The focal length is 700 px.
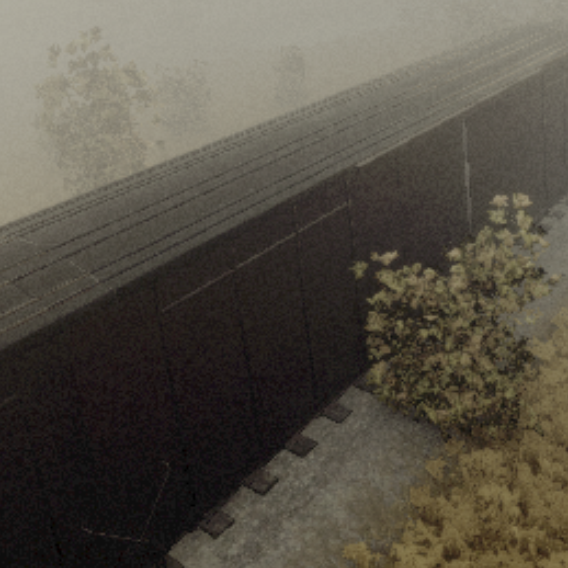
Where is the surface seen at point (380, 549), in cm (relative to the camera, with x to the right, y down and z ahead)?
(135, 371, 1159)

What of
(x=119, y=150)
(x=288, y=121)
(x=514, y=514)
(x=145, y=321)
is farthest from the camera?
(x=119, y=150)

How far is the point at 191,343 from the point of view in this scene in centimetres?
936

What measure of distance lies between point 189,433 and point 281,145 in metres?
4.85

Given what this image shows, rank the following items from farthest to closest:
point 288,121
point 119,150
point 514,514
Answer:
point 119,150 > point 288,121 > point 514,514

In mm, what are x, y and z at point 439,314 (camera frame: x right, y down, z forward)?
(2359, 358, 11392)

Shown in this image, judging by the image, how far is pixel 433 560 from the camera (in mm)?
11190

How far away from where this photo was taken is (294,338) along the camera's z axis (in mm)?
11043

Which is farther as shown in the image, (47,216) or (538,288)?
(538,288)

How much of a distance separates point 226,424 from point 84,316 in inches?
123

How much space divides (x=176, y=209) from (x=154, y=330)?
186 centimetres

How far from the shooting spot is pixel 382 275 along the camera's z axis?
11819mm

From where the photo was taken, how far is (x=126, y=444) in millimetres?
8889

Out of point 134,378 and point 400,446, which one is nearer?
point 134,378

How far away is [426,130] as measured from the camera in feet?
41.2

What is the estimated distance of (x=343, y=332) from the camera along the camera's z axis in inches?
473

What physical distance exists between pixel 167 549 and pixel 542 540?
545 centimetres

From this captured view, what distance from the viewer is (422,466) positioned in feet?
41.9

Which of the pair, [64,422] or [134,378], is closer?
[64,422]

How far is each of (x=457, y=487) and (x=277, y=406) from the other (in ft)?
11.6

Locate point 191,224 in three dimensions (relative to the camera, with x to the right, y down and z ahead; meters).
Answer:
(-1.25, -0.84, 9.41)
